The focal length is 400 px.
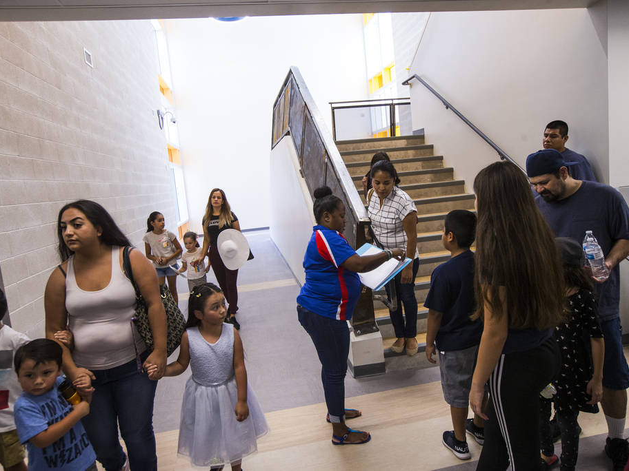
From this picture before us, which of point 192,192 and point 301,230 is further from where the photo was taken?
point 192,192

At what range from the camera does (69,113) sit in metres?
5.13

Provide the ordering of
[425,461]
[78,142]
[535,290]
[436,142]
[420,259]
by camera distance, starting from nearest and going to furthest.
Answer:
1. [535,290]
2. [425,461]
3. [420,259]
4. [78,142]
5. [436,142]

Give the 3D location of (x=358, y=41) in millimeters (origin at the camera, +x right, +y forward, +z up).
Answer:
(1780, 15901, 7711)

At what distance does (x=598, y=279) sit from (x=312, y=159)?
374cm

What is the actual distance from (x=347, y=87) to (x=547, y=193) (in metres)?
14.8

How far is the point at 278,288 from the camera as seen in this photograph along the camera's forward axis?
6.53 metres

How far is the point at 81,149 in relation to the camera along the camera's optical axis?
213 inches

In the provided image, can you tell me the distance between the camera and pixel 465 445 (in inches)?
92.1

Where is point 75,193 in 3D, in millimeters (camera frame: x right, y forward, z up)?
(-2920, 5023, 521)

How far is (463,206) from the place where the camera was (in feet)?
17.7

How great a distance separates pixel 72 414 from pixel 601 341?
233 centimetres

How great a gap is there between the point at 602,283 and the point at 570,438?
858 millimetres

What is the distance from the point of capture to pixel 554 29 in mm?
3700

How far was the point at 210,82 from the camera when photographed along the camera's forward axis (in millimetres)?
15026

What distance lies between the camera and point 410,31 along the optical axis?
1081 centimetres

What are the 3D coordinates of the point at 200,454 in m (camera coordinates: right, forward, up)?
(-0.55, 1.98, -1.07)

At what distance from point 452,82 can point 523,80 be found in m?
1.76

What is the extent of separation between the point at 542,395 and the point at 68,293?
2271 mm

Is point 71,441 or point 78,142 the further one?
point 78,142

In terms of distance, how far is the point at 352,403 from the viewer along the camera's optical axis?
3.02m

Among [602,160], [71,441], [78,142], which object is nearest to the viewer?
[71,441]

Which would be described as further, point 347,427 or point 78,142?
point 78,142
